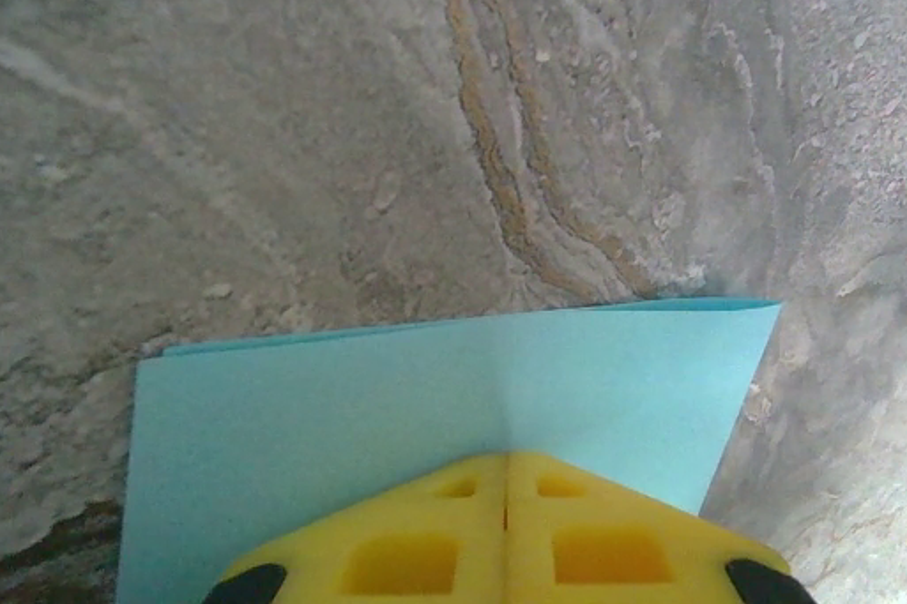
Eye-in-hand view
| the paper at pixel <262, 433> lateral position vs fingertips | Left: 2cm. |
